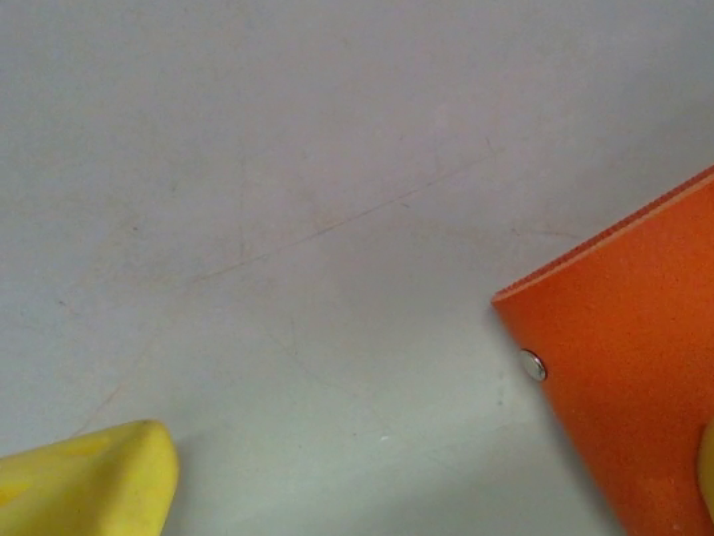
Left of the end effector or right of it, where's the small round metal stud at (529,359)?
Right
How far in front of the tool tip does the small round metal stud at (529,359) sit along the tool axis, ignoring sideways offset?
1.0 cm
